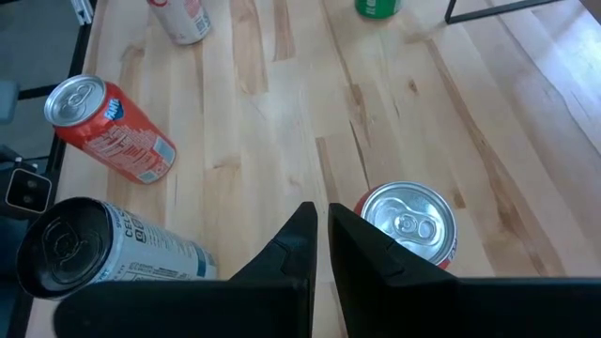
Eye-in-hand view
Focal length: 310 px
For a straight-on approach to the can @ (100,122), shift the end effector 7.0 inches left and 0.1 inches up.
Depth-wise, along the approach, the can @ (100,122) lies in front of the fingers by 6.1 inches.
